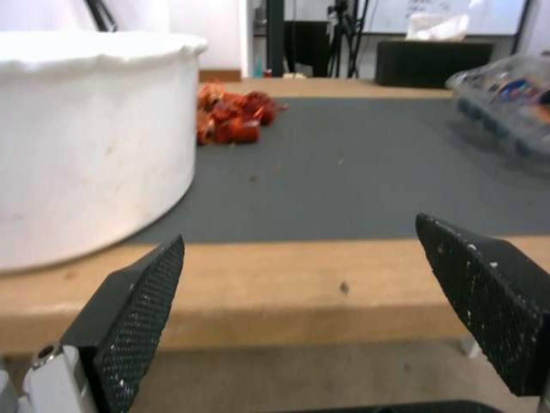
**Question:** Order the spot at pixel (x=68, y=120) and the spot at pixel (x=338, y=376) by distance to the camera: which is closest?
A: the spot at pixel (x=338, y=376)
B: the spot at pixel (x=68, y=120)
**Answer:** B

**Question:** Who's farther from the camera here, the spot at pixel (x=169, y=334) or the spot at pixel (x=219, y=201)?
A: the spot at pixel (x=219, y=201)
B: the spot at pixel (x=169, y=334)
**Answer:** A

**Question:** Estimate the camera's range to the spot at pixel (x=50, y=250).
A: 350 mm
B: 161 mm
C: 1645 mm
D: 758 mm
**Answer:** B

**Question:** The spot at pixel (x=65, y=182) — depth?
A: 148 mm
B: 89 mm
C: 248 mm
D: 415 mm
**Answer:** A

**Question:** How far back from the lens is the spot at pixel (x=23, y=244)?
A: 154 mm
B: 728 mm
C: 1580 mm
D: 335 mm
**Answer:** A

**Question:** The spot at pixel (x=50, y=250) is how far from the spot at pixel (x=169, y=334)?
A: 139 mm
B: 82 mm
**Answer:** B

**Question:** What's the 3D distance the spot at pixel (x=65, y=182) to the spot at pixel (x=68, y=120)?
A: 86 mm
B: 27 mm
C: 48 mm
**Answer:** B

